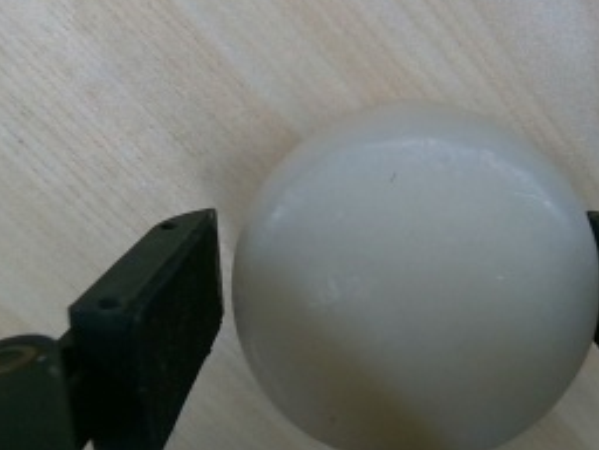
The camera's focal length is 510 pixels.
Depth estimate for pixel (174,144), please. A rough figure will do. Roughly 12 cm
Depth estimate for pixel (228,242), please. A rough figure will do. Roughly 12 cm
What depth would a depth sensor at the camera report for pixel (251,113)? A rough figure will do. Roughly 11 cm
